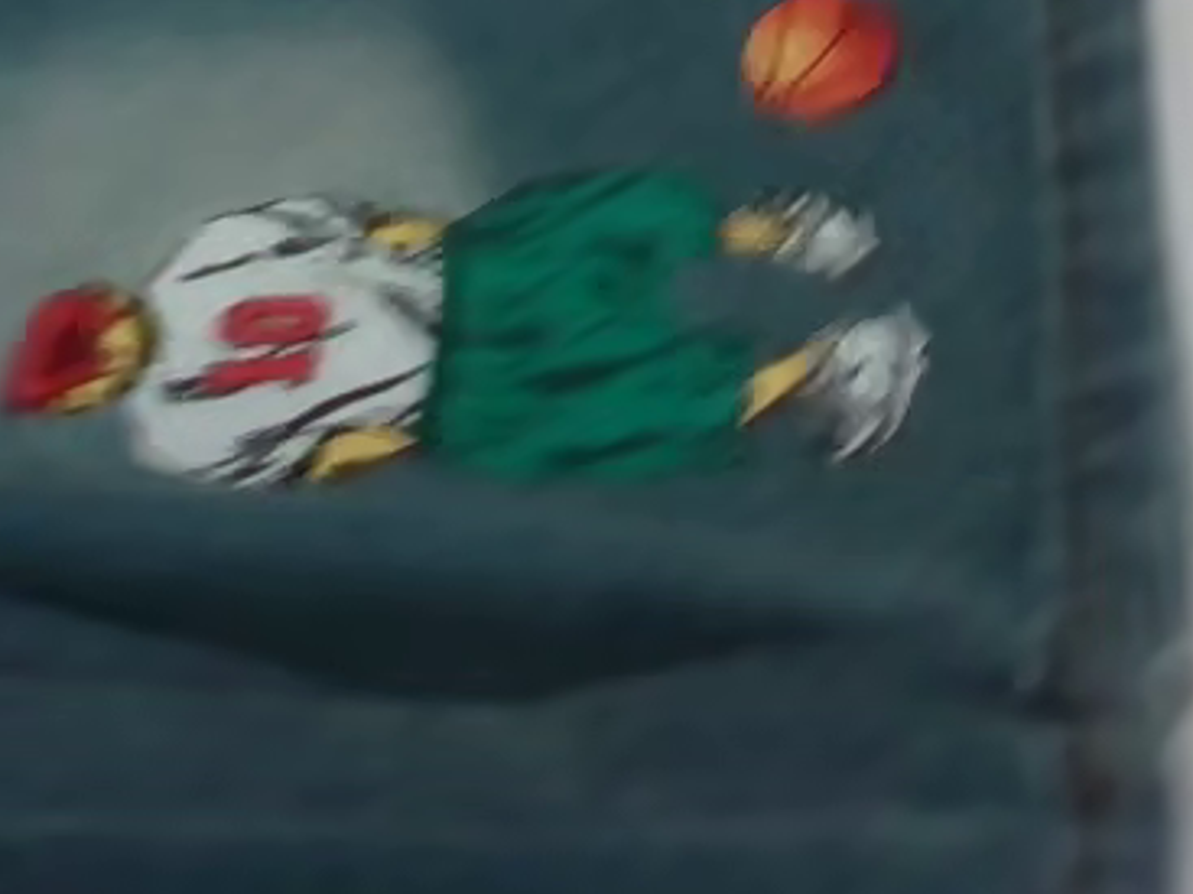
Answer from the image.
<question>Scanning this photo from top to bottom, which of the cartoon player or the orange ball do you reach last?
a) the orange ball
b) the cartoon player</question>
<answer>b</answer>
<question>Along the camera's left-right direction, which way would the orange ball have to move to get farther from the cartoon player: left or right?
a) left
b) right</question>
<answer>b</answer>
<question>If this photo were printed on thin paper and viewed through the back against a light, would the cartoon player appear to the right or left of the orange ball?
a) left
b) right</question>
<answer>b</answer>
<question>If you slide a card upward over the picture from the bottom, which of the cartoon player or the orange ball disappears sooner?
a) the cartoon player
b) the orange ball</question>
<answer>a</answer>
